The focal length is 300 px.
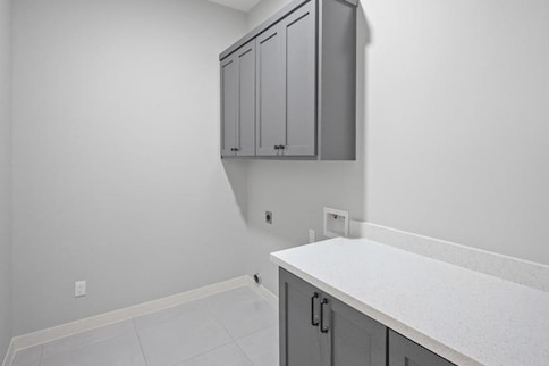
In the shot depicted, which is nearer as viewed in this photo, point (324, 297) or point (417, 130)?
point (324, 297)

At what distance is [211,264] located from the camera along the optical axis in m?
2.96

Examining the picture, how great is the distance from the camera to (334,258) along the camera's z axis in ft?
4.84

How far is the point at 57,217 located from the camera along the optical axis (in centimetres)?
232

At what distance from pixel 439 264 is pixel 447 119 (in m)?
0.67

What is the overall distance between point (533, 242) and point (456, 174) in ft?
1.24

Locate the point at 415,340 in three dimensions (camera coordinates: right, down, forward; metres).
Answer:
(0.41, 0.45, 0.88)

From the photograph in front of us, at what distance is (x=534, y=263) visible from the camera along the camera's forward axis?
3.57 feet

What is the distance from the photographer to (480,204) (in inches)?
48.7

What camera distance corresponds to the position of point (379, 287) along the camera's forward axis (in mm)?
1149

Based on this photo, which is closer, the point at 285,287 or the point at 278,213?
the point at 285,287

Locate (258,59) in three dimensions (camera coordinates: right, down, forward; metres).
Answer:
(-0.11, -0.89, 2.13)

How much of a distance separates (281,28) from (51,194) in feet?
6.47

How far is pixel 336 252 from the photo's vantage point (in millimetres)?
1562

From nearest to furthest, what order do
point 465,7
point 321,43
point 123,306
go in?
1. point 465,7
2. point 321,43
3. point 123,306

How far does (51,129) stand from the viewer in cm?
224

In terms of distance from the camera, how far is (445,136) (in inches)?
52.9

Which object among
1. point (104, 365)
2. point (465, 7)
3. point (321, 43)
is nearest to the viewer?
point (465, 7)

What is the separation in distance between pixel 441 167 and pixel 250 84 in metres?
1.49

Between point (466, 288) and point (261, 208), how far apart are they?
195cm

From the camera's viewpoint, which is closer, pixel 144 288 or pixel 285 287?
pixel 285 287

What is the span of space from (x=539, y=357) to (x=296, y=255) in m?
0.97

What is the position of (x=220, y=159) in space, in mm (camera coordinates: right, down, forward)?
(-502, -233, 2929)
